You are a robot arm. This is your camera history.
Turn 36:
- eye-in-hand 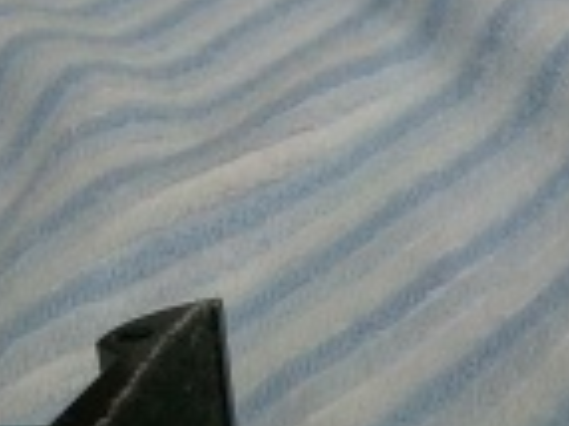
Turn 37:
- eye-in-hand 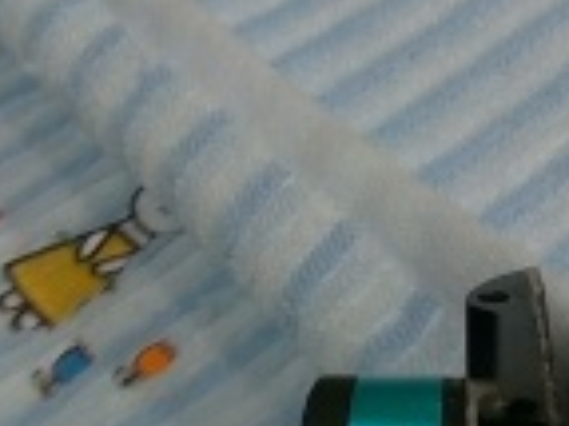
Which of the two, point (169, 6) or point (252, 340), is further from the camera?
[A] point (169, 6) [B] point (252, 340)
[A] point (169, 6)

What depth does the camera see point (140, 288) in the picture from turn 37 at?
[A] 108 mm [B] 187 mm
[B] 187 mm

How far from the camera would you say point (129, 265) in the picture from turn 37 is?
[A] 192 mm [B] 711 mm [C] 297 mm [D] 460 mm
[A] 192 mm

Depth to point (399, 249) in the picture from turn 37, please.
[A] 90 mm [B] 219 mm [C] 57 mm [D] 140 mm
[D] 140 mm

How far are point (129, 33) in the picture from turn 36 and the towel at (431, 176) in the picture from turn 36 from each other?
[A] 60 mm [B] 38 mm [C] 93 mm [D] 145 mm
[C] 93 mm

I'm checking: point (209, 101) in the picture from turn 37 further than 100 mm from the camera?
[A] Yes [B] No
[A] Yes

